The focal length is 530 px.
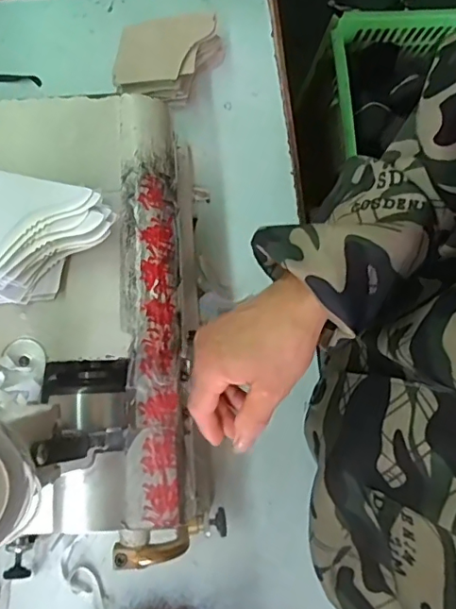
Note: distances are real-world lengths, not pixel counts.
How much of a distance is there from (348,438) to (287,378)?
0.241 ft

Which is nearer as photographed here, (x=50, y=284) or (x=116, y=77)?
(x=50, y=284)

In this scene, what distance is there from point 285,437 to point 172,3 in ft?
1.663

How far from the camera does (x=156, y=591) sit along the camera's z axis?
1.702ft

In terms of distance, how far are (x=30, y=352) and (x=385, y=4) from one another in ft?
5.373

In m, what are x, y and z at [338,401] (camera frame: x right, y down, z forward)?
(0.081, 0.071, 0.426)

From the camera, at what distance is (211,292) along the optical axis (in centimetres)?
55.3

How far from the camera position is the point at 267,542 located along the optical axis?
53.2 centimetres

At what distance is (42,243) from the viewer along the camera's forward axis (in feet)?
1.208

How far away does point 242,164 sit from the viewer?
1.901 ft

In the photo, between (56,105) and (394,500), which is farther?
(56,105)

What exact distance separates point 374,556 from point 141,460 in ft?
0.625

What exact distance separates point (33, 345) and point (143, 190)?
150 millimetres

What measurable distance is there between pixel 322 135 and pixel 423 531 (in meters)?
1.162

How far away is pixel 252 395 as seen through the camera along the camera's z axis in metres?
0.371

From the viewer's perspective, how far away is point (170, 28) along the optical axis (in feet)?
1.785

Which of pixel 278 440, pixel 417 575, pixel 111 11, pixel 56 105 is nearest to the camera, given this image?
pixel 417 575

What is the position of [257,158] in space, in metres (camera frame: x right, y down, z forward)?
(0.031, -0.166, 0.582)

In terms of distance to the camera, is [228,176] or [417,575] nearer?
[417,575]

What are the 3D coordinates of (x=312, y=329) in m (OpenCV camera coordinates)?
(0.053, 0.014, 0.356)

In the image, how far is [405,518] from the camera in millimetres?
373

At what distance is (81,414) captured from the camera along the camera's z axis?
39.6 centimetres

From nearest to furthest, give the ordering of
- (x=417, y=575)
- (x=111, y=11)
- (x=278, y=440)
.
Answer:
(x=417, y=575), (x=278, y=440), (x=111, y=11)
